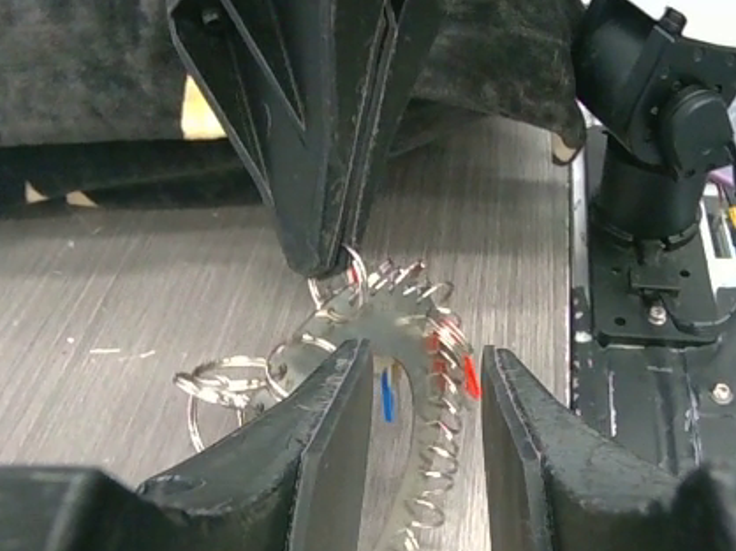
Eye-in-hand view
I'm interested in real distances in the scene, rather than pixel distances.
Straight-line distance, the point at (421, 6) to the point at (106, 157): 32.2 cm.
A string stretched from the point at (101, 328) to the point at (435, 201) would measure 22.7 cm.
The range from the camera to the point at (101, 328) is 42.8 cm.
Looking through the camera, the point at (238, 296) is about 43.3 cm away.
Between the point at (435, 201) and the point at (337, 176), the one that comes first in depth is the point at (337, 176).
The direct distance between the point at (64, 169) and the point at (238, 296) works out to 13.4 cm.
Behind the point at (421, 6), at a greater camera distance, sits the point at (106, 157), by 27.3 cm.
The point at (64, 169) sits 44.3 cm from the camera.
